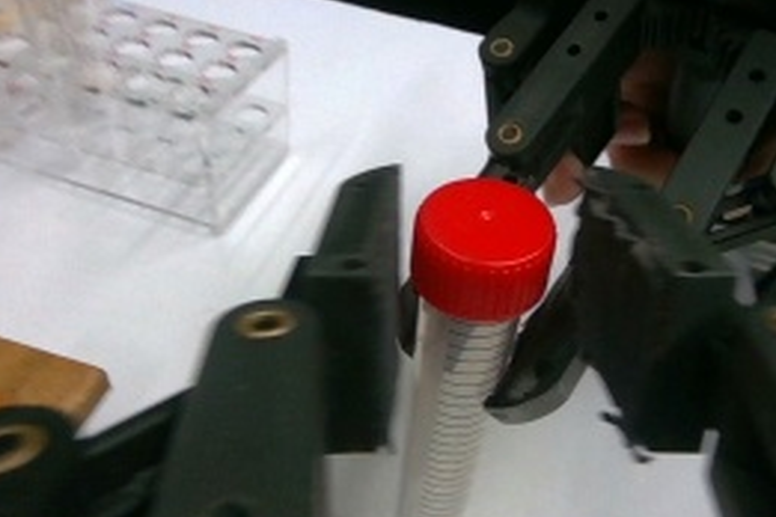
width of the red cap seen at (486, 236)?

I'd put it at 2.0 centimeters.

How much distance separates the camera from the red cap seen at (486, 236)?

9.3 centimeters or so.

